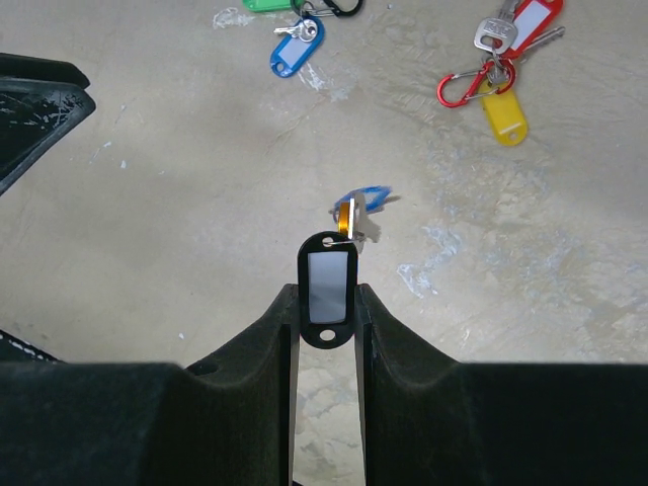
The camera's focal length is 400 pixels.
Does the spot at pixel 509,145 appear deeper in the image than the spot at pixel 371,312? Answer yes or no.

Yes.

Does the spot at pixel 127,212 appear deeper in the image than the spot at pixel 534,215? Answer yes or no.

Yes.

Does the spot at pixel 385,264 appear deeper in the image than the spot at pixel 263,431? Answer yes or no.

Yes.

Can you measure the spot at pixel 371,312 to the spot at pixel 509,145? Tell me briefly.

0.224 m or so.

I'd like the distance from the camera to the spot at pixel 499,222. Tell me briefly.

Somewhere near 0.296 m.

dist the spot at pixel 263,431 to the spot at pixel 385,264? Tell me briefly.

approx 0.259 m

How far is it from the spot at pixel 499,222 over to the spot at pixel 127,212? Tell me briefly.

That's roughly 0.317 m.

